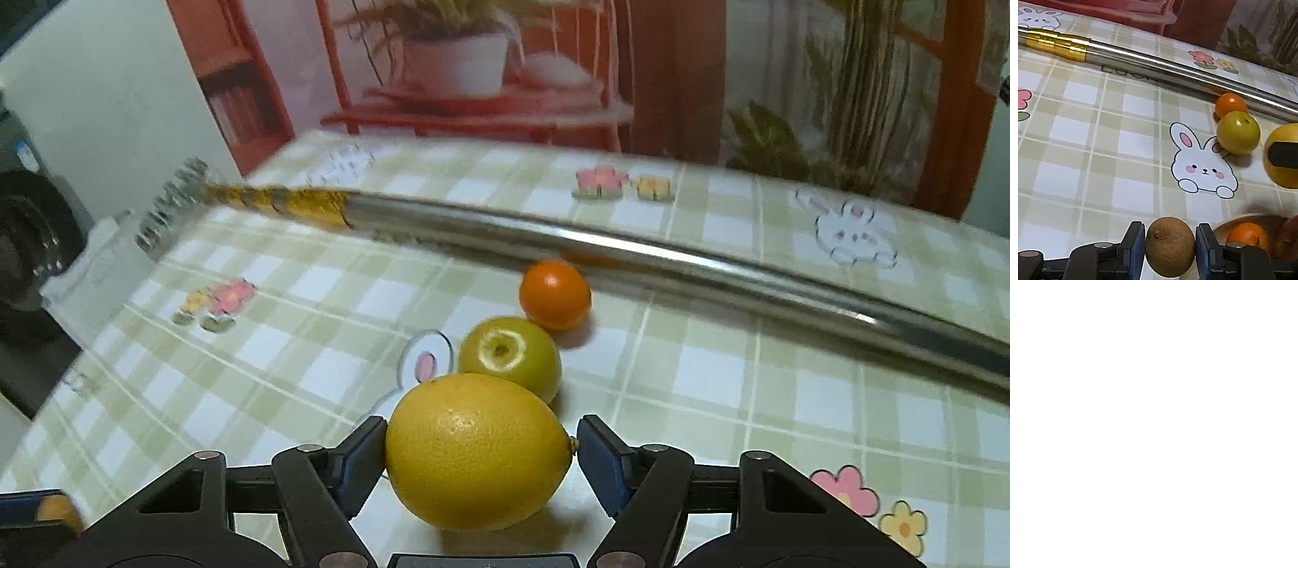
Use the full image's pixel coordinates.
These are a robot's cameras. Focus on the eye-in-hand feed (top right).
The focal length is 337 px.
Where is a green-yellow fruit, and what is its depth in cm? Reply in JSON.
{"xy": [1237, 131], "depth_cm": 34.3}
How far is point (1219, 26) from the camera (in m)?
0.728
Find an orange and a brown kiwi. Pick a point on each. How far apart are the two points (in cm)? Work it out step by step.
Orange: at (1231, 106), depth ≈ 38.6 cm
Brown kiwi: at (1170, 247), depth ≈ 13.0 cm
Difference across the image ≈ 11.4 cm
Depth difference = 38.6 - 13.0 = 25.6 cm
Distance = sqrt(difference across the image^2 + depth difference^2) = sqrt(11.4^2 + 25.6^2) = 28.0 cm
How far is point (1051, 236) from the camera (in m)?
0.231
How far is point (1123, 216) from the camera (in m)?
0.266
